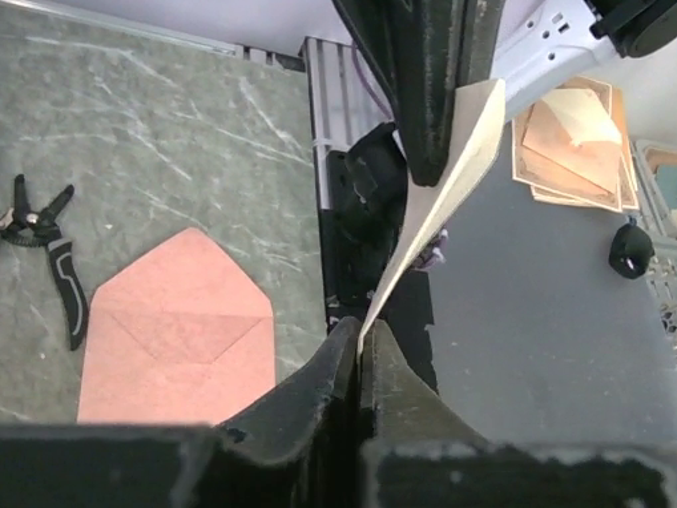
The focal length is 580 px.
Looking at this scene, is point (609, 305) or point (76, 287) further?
point (609, 305)

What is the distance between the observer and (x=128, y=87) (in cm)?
65.2

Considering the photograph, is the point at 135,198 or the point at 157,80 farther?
the point at 157,80

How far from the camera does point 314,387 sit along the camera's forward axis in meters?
0.097

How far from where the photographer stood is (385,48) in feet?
0.514

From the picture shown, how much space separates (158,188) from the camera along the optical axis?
23.83 inches

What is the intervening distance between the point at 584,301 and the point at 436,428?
2.423ft

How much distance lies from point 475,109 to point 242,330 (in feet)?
1.539

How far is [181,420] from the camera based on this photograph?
1.658 ft

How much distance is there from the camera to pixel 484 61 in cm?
13.1

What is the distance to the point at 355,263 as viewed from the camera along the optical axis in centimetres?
63.1

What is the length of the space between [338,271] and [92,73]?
13.42 inches

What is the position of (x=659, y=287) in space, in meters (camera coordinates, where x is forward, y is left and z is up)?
(0.818, -0.479, -0.051)

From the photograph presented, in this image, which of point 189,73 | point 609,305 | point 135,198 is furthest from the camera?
point 609,305

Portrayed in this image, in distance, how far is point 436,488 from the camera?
3.2cm

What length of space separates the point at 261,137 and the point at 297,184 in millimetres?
71

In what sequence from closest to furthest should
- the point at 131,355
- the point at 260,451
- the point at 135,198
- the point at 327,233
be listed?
the point at 260,451 < the point at 131,355 < the point at 135,198 < the point at 327,233

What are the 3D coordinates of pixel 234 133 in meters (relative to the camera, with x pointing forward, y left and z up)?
(0.672, 0.117, 0.138)

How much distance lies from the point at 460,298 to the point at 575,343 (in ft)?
0.557

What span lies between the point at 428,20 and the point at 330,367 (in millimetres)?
80

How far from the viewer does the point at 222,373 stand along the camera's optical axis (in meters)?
0.538

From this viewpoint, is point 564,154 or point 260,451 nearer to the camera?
point 260,451

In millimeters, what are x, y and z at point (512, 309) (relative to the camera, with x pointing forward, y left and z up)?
(693, -215, -68)
